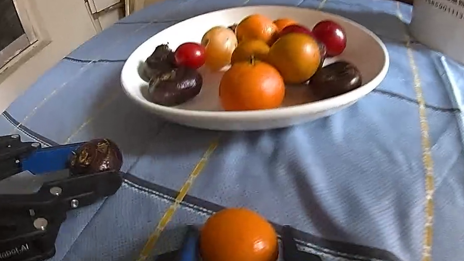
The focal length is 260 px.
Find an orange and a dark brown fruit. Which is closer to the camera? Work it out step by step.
Orange: at (237, 242), depth: about 10.6 cm
Dark brown fruit: at (338, 78), depth: about 16.7 cm
Depths: 10.6 < 16.7
Answer: orange
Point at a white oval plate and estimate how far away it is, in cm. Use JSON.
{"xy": [365, 50], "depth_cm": 21.8}
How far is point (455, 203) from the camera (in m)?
0.13
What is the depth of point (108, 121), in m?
0.23
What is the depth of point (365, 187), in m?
0.15
